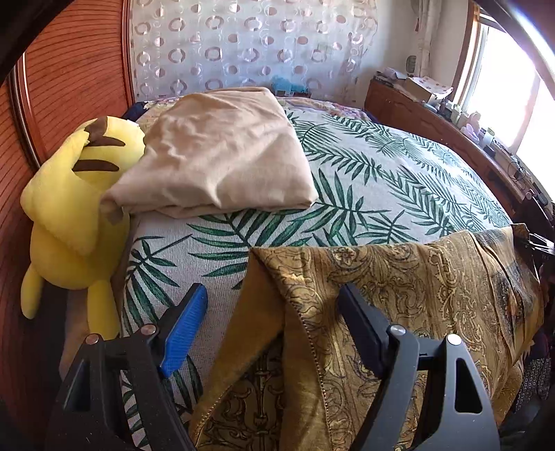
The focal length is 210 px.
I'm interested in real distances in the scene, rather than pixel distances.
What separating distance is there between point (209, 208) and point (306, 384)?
12.8cm

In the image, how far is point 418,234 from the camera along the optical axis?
0.173 meters

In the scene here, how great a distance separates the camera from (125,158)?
322 millimetres

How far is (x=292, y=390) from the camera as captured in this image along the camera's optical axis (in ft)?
0.259

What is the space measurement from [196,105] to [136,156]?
0.754 feet

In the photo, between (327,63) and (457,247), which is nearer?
(457,247)

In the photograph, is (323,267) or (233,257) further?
(233,257)

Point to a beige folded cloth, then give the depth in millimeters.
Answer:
(222, 153), 152 millimeters

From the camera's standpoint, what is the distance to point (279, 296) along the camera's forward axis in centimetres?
10.4

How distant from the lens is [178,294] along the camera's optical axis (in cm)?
11.6

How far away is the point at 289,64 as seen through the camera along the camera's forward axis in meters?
1.436

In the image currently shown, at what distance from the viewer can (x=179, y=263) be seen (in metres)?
0.129

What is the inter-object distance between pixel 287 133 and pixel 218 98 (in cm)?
10.4

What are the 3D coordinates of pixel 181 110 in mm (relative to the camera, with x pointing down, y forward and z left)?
(-148, 211, 109)

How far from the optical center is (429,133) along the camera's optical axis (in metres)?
1.193

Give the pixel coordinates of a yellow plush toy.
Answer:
(69, 208)

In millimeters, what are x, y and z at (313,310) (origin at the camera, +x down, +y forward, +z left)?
(36, 95, -19)

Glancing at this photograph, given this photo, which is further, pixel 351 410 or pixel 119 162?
pixel 119 162

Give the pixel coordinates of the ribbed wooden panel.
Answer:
(69, 69)
